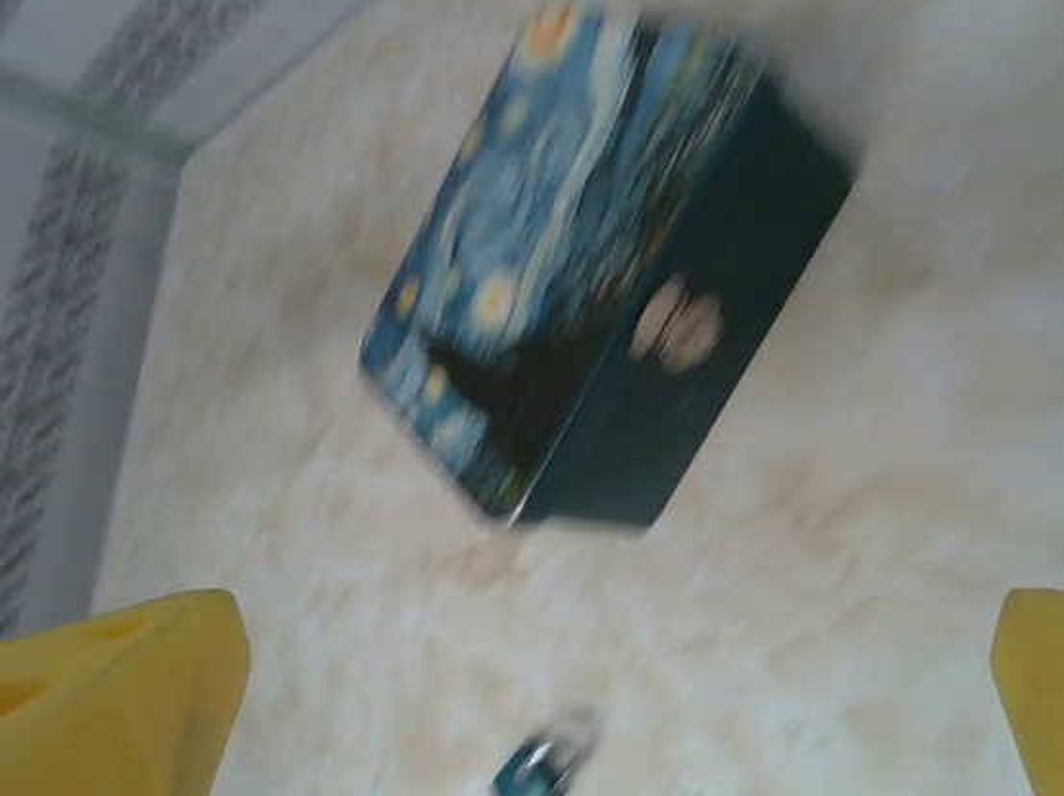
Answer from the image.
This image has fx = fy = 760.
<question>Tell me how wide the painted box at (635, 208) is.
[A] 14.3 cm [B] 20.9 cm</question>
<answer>[A] 14.3 cm</answer>
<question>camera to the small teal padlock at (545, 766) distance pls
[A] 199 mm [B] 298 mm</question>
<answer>[B] 298 mm</answer>
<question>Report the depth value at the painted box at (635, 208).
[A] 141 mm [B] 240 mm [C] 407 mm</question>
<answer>[B] 240 mm</answer>
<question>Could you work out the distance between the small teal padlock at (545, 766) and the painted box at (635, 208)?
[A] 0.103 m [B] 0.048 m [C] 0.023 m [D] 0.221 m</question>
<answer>[D] 0.221 m</answer>
